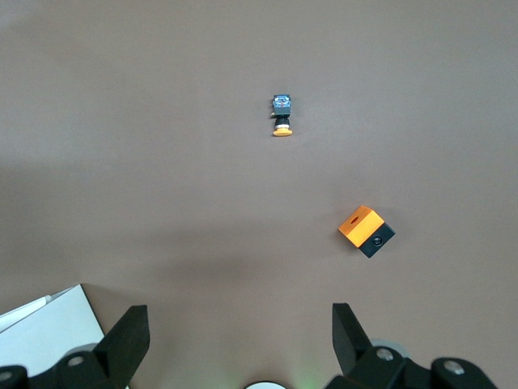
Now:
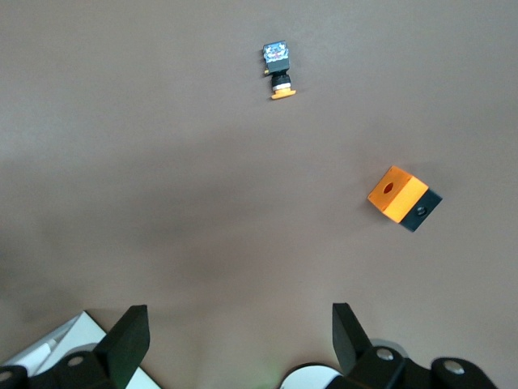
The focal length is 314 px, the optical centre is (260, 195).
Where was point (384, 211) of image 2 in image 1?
[348, 235]
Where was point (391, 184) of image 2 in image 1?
[357, 217]
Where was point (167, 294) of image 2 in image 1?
[155, 283]
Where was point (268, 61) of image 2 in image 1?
[275, 106]
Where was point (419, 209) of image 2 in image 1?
[376, 239]
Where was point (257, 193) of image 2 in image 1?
[249, 207]
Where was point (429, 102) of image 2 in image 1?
[394, 160]
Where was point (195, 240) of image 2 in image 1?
[190, 237]
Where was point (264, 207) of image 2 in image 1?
[252, 220]
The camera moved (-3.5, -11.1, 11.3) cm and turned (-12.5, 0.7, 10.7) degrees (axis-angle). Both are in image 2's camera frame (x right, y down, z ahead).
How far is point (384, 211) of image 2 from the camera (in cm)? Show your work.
In image 1: (348, 235)
Lens distortion: small
Without the rotation = (348, 235) rotated by (12.5, -0.7, -10.7) degrees = (344, 150)
Parallax in y = 150 - 211 = -61 px
Pixels from centre = 150 - 195 = -45 px
Depth = (focal length * move down - pixels from centre * move ahead) / parallax = (314 * (-11.1) - (-45) * 11.3) / (-61) = (-3485.4 - (-508.5)) / (-61) = -2976.9 / (-61) = 48.8 cm
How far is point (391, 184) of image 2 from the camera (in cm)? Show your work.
In image 1: (357, 217)
Lens distortion: small
Without the rotation = (357, 217) rotated by (12.5, -0.7, -10.7) degrees = (350, 130)
Parallax in y = 130 - 184 = -54 px
Pixels from centre = 130 - 195 = -65 px
Depth = (focal length * move down - pixels from centre * move ahead) / parallax = (314 * (-11.1) - (-65) * 11.3) / (-54) = (-3485.4 - (-734.5)) / (-54) = -2750.9 / (-54) = 50.9 cm
